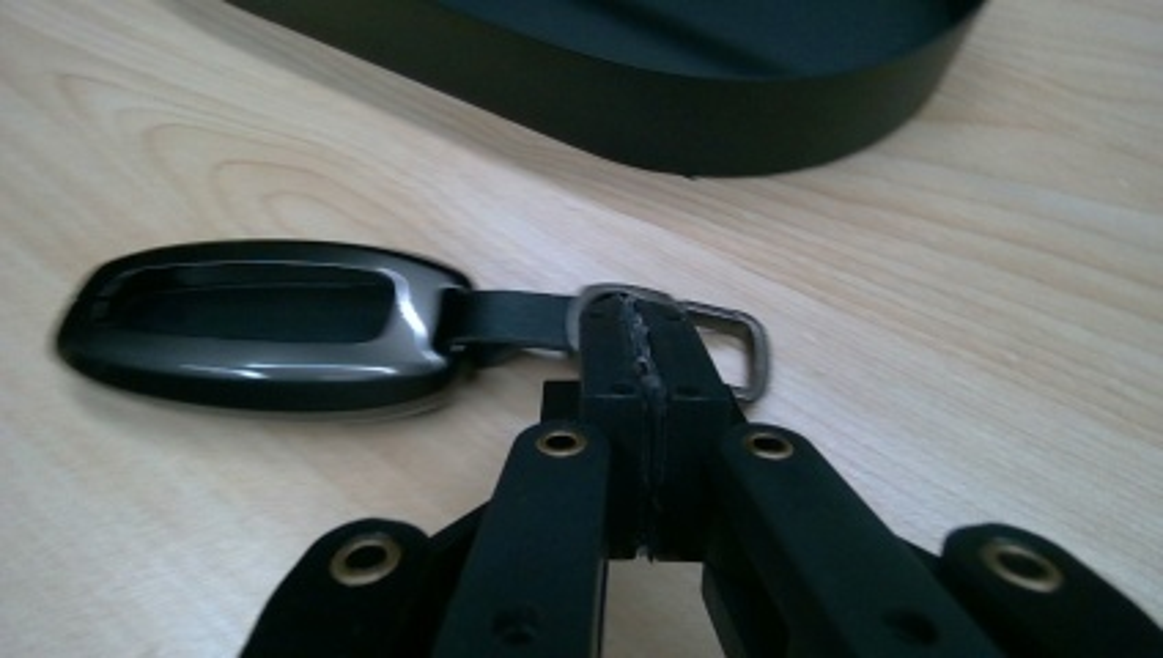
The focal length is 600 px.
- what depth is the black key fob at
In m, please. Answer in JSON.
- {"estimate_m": 0.121}
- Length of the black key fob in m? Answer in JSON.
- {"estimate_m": 0.079}
